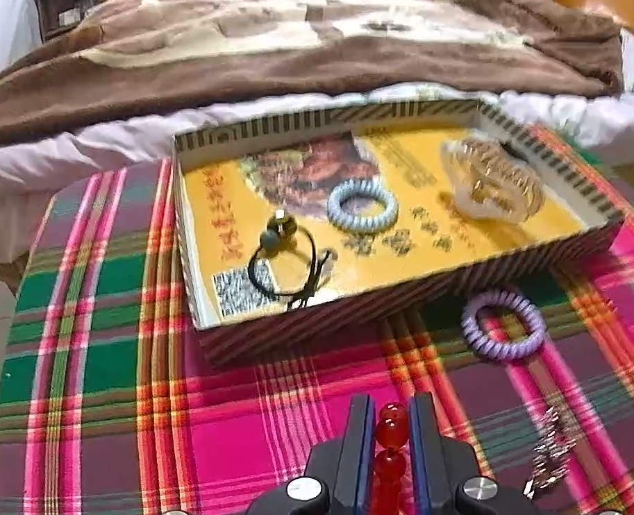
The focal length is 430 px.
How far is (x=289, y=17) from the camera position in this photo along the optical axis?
3.320ft

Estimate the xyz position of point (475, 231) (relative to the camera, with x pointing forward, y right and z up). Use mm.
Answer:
(304, 118, 21)

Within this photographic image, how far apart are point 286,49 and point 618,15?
4.831 ft

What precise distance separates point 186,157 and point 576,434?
370mm

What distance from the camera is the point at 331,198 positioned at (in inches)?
12.48

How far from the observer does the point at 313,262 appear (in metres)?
0.265

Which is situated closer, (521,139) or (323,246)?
(323,246)

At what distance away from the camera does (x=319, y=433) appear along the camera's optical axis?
19.8cm

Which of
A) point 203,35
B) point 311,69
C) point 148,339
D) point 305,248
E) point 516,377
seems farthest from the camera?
point 203,35

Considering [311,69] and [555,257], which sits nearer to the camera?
[555,257]

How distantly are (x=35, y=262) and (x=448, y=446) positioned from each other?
337 mm

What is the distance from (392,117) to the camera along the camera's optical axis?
0.418 m

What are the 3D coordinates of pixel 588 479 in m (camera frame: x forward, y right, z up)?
(0.164, 0.136, -0.114)

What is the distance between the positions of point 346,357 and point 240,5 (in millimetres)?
1244

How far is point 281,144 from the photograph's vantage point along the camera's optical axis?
1.313 feet

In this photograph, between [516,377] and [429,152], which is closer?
[516,377]

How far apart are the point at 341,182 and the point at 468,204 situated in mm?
104

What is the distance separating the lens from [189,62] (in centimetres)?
73.6

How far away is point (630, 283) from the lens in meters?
0.268

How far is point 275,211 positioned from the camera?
0.322 meters

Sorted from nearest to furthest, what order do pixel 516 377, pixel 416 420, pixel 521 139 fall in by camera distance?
1. pixel 416 420
2. pixel 516 377
3. pixel 521 139

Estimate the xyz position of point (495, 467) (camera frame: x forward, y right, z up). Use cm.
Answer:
(17.8, 8.5, -10.3)

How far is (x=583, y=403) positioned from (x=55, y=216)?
434mm
